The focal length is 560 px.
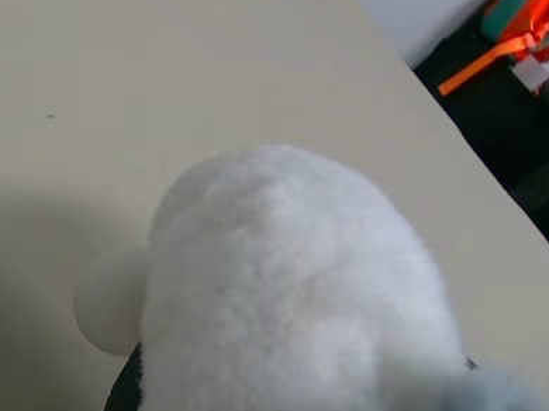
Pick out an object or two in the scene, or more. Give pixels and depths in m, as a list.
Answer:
- pompom [285, 331]: 0.081 m

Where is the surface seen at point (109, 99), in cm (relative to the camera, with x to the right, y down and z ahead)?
(-6.5, -4.2, 21.5)

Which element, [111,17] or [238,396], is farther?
[111,17]

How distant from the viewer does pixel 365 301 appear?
0.286ft

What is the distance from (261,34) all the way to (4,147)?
27.1 centimetres

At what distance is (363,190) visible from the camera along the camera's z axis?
10.4 cm

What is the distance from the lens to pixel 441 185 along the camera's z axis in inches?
18.98

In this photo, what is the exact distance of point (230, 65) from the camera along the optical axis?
1.063 feet

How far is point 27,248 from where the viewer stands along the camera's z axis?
0.144 metres

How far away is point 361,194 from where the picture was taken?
0.337ft

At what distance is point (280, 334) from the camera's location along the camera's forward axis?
81 mm

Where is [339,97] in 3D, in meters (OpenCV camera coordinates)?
(0.049, -0.083, 0.440)

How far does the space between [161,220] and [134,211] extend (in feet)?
0.261

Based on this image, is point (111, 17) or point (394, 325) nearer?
point (394, 325)

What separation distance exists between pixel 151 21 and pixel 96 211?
0.495ft

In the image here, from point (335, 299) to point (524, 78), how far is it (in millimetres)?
1323

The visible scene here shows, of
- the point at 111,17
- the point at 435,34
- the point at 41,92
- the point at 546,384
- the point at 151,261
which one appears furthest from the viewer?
the point at 435,34

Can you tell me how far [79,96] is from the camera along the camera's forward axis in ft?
0.660
